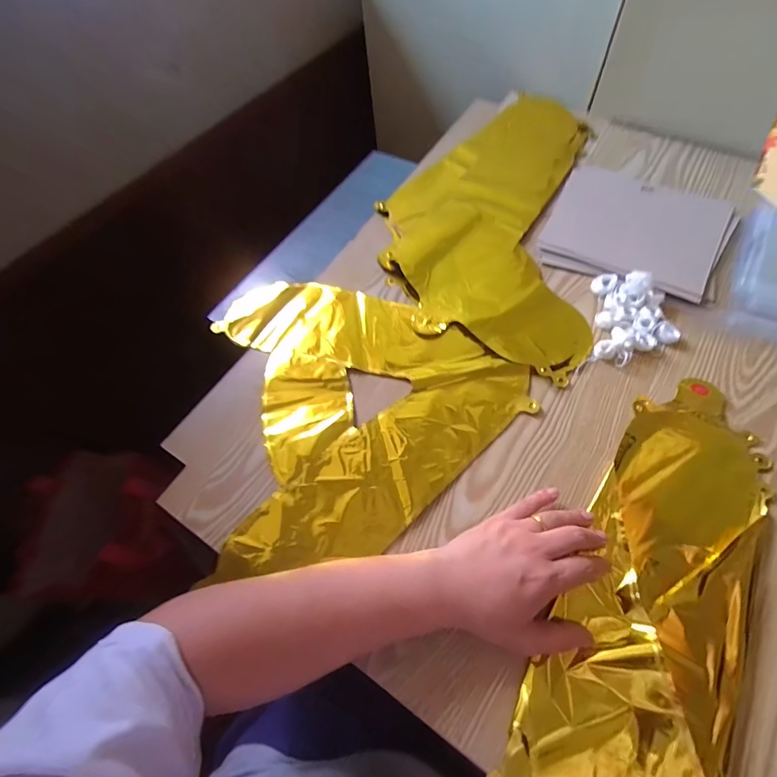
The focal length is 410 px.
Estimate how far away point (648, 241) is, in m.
0.512
